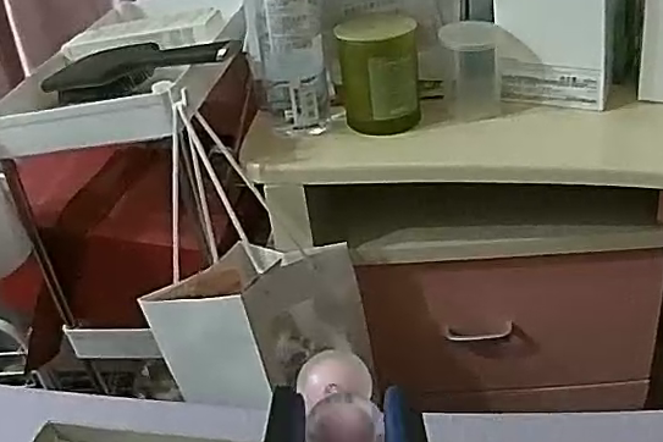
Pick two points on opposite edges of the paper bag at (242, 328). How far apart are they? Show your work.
Actual size ≈ 19.2 cm
Edges: (165, 359), (356, 284)
Size in pixels = sqrt((356 - 165)^2 + (359 - 284)^2) = 205 px
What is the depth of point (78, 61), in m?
0.768
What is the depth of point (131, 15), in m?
0.911
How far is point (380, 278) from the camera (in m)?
0.719
